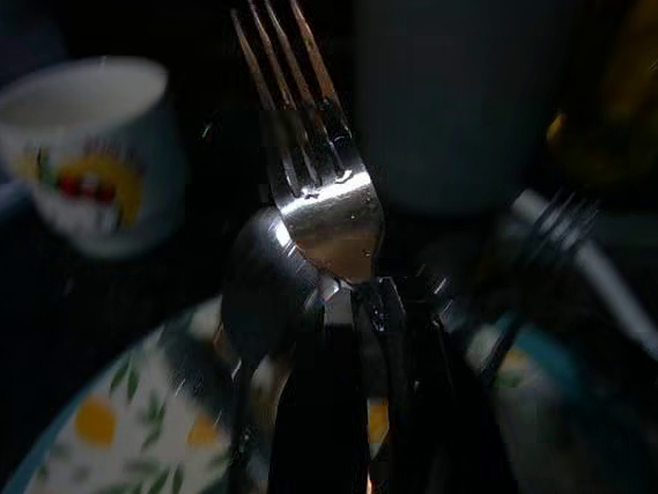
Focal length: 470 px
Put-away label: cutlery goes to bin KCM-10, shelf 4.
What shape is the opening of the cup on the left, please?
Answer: The opening of the cup is round.
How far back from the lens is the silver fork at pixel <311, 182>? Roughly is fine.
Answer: 12 cm.
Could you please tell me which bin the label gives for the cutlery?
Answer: Bin KCM-10.
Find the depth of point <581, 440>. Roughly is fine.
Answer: 15 cm.
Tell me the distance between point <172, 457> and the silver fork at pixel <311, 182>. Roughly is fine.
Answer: 10 cm.
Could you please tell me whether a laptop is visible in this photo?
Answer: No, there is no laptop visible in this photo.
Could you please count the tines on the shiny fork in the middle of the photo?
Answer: The fork in the middle has four tines.
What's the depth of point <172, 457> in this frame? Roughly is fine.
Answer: 16 cm.
